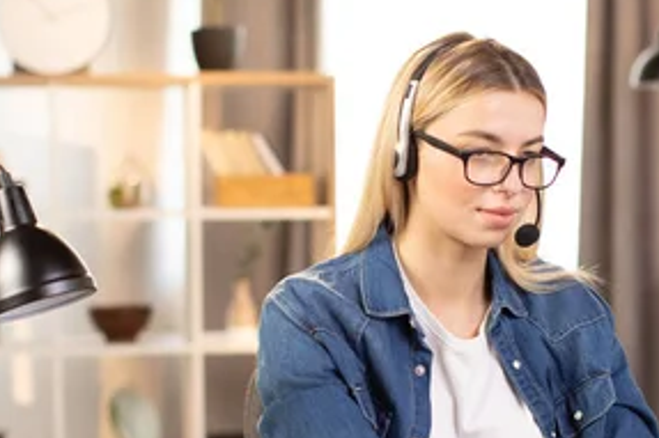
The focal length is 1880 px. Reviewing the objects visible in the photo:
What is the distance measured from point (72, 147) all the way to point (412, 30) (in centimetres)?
102

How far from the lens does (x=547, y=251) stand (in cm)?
524

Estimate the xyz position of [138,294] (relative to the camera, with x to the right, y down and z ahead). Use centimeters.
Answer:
(-55, 22, 547)

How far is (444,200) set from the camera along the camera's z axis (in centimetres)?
215

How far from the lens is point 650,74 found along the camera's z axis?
4.72m

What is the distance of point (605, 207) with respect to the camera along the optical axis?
5.19 metres

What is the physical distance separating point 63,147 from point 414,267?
10.7ft

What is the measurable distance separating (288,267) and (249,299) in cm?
26

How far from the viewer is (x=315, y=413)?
202cm

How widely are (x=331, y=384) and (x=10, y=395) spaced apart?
11.3 ft

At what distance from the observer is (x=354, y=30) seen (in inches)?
209

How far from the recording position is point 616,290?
5.14 meters

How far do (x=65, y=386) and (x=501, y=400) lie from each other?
340 centimetres

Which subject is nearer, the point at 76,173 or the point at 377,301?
the point at 377,301

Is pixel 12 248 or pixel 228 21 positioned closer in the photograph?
pixel 12 248

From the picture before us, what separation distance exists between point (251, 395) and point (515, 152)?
0.45 m

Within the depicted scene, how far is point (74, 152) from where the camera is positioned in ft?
17.7

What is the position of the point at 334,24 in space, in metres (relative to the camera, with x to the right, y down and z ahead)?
(0.01, -0.55, 5.33)

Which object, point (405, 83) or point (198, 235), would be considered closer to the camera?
point (405, 83)

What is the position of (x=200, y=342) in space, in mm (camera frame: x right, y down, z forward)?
(-337, 325, 4937)

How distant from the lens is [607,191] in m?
5.18
